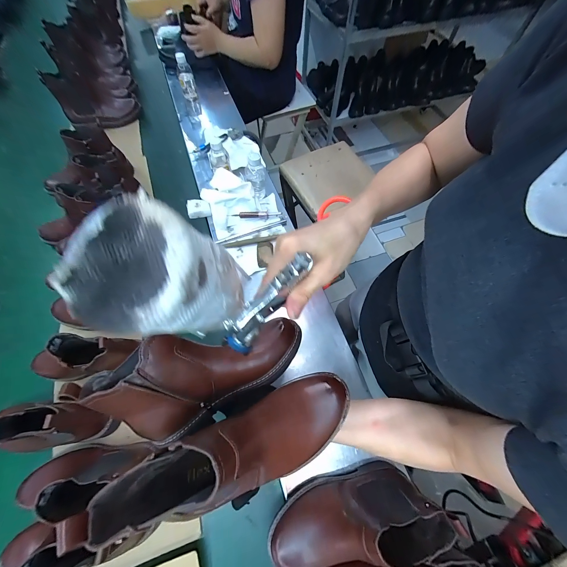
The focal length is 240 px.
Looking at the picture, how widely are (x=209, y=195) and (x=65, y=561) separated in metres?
0.734

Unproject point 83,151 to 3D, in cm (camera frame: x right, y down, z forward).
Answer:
(-56.6, -37.3, 67.4)

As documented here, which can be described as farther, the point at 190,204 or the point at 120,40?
the point at 120,40

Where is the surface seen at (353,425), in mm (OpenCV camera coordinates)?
(96, 195, 328)

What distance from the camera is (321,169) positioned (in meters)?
0.881

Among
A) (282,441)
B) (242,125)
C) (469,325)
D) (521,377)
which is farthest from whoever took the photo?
(242,125)

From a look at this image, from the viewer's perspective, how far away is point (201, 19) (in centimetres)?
92.8

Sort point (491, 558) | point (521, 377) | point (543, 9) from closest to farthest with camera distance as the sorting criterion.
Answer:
1. point (521, 377)
2. point (491, 558)
3. point (543, 9)

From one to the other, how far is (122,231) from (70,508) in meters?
0.472

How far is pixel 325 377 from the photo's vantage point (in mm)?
319

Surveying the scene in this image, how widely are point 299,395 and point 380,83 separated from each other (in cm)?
217.7

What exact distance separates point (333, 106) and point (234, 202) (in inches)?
50.47

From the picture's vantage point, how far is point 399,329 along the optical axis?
0.363m

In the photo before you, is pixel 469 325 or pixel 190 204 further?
pixel 190 204

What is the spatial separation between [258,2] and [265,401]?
48.73 inches

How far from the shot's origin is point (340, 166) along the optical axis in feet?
2.953

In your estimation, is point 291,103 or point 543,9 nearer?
point 291,103

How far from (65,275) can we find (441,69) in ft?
8.472

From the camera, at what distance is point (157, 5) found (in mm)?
1312

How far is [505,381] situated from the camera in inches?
6.90

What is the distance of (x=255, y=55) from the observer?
1047mm

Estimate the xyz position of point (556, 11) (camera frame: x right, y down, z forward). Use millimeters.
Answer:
(193, -192, 169)

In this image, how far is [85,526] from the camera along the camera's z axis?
0.178 metres
